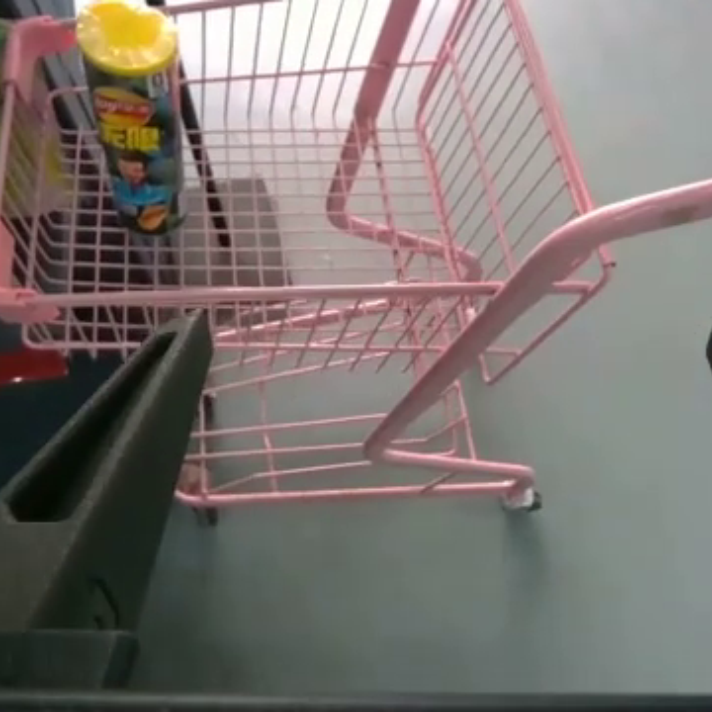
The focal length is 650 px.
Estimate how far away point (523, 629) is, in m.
1.12
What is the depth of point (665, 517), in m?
1.24
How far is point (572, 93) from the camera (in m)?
1.64
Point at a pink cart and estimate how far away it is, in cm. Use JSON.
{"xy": [305, 267], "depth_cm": 132.8}
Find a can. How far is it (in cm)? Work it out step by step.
Location: (125, 32)
Edges: (96, 118), (177, 116)
Apparent size = √((177 - 96)² + (118 - 116)²) = 81 px
Actual size ≈ 6.1 cm
Depth = focal length · actual size / apparent size = 650 · 6.1 / 81 = 49.0 cm
